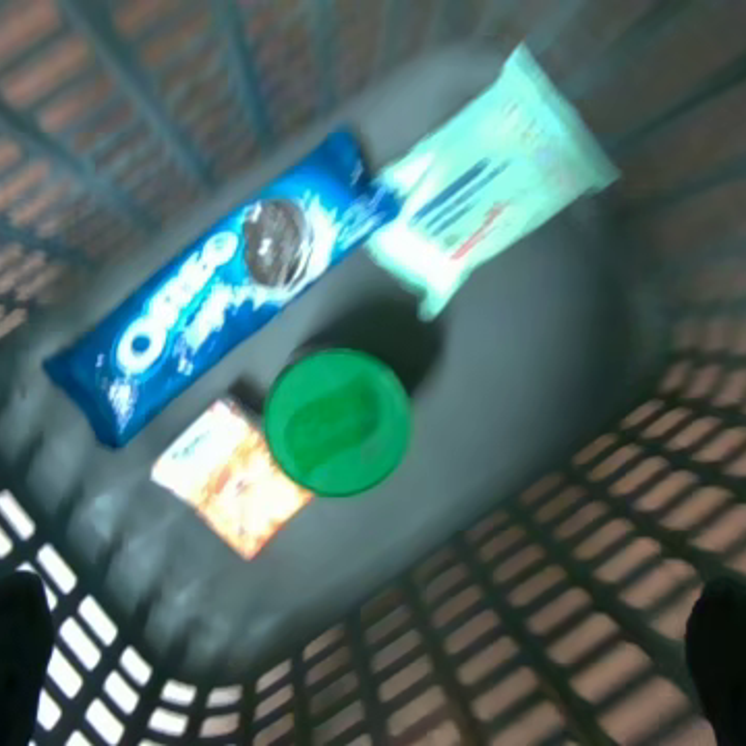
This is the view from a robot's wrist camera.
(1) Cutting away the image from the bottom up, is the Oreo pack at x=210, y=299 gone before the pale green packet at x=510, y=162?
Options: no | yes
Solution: yes
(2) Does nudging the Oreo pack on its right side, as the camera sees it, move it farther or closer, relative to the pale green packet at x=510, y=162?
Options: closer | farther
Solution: farther
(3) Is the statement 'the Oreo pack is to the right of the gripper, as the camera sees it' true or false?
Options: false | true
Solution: false
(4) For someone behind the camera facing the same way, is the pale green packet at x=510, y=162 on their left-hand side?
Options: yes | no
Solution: no
